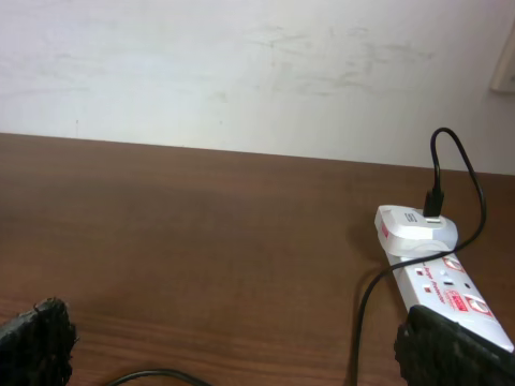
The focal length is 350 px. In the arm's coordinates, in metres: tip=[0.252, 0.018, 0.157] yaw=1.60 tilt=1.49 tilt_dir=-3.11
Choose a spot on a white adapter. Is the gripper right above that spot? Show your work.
White adapter: at (437, 285)
Spot straight below the gripper: below the image
Gap right in the image ~ 0.183 m
Gap up in the image ~ 0.168 m
Image right, in the arm's axes = (cos(yaw), sin(yaw)) = (cos(1.60), sin(1.60)) = (-0.029, 1.000)
Image up, in the arm's axes = (-sin(yaw), cos(yaw)) = (-1.000, -0.029)
Move = gap right * image right + gap up * image up = 0.183 * (-0.029, 1.000) + 0.168 * (-1.000, -0.029) = (-0.173, 0.178) m
New position = tip + move = (0.252, 0.018) + (-0.173, 0.178) = (0.079, 0.196) m
Distance to move = sqrt((-0.173)**2 + 0.178**2) = 0.248 m
Lined up (within 0.02 m)? 0.248 >= 0.02, so no
